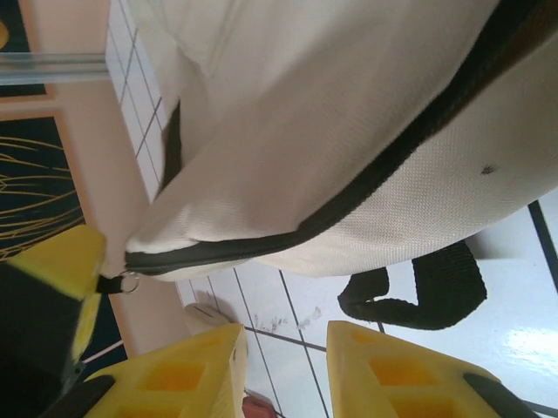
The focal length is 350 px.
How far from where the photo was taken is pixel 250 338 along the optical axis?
39.3 cm

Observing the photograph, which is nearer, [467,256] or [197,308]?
[467,256]

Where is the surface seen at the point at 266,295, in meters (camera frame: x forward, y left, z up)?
(0.330, 0.012, -0.080)

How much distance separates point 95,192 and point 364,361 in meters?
0.714

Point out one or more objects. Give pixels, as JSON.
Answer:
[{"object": "black strap", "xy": [418, 296]}]

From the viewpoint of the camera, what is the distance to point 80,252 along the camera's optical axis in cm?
16.7

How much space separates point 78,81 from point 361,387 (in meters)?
0.813

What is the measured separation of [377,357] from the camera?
0.230 feet

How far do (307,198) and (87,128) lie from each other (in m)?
0.735

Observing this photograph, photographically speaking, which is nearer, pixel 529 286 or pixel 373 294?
pixel 529 286

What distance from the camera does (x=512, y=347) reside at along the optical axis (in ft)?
0.470

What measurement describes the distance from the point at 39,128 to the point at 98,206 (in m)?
0.181

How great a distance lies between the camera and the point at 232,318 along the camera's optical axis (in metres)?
0.429

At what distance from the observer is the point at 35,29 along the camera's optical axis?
0.576 meters

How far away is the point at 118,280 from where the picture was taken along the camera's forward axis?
0.191 meters

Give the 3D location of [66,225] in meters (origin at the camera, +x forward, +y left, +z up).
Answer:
(0.642, 0.398, -0.023)

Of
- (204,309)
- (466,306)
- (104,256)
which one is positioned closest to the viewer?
(466,306)

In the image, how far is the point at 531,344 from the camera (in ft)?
0.449
